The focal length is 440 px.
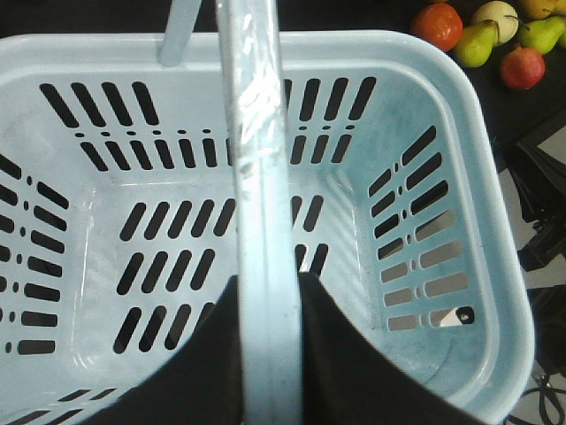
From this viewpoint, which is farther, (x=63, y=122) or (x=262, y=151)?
(x=63, y=122)

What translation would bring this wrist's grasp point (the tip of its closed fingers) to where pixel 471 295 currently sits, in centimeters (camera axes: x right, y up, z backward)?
(9.5, -1.9, -8.9)

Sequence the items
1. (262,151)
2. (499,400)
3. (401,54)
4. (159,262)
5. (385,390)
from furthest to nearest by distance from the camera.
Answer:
(159,262) → (401,54) → (499,400) → (262,151) → (385,390)

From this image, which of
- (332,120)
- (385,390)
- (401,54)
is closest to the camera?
(385,390)

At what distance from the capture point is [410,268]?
0.281 meters

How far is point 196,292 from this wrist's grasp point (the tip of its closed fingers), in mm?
228

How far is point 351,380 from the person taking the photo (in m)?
0.073

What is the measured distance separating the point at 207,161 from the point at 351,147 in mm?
111

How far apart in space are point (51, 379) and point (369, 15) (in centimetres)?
74.1

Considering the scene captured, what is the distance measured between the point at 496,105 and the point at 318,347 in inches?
32.92

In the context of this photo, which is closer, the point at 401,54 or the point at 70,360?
the point at 401,54

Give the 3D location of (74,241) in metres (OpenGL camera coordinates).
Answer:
(-0.144, -0.035, -0.323)

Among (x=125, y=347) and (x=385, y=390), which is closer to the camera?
(x=385, y=390)

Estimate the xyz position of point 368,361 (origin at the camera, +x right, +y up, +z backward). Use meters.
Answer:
(0.017, -0.030, -0.079)

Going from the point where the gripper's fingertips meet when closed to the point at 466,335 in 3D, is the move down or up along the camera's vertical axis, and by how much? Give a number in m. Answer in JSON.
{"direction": "down", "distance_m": 0.039}

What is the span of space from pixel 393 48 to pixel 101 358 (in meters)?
0.277

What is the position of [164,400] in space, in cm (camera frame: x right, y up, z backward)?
(-1.6, -3.1, -6.6)

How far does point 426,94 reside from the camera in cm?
23.3

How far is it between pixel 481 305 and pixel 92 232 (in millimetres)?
271

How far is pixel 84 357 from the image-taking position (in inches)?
12.19

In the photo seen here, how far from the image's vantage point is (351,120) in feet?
0.943

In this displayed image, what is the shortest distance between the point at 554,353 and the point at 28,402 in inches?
19.78

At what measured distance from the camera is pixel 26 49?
22.0cm

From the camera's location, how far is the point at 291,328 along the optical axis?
0.089m

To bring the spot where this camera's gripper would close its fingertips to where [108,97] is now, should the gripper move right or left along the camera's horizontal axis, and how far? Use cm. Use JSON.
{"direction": "left", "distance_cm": 9.4}

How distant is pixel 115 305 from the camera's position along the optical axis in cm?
32.9

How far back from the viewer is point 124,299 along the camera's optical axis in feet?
1.087
